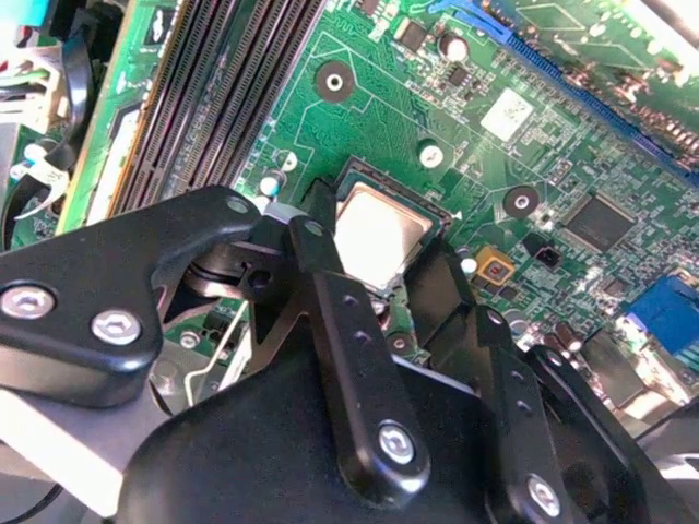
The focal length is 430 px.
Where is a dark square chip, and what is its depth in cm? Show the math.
Location: (597, 224)
Edges: (584, 243), (614, 205)
Span in the image = √((614 - 584)² + (243 - 205)²) = 48 px
True span ≈ 1.6 cm
Depth = focal length · true span / span in the image = 430 · 1.6 / 48 = 14.3 cm
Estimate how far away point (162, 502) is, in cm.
4.9
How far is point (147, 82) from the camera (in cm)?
11.9
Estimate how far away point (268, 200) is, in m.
0.150
